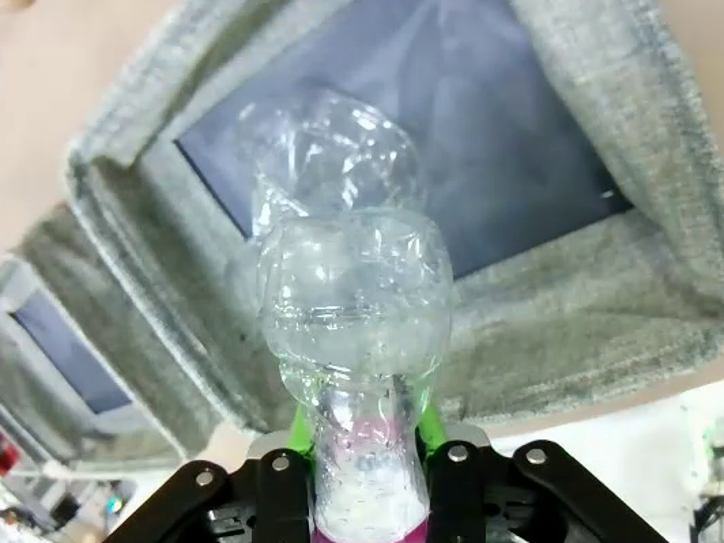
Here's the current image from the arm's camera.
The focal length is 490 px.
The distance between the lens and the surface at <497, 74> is 0.214 meters.
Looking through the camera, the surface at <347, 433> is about 0.113 meters away.
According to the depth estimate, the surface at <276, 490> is 0.099 meters from the camera.
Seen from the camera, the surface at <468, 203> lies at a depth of 0.254 meters.
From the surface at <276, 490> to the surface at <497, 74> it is 0.197 meters.
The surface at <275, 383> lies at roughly 0.329 meters from the camera.
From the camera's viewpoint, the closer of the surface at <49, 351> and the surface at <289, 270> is the surface at <289, 270>.
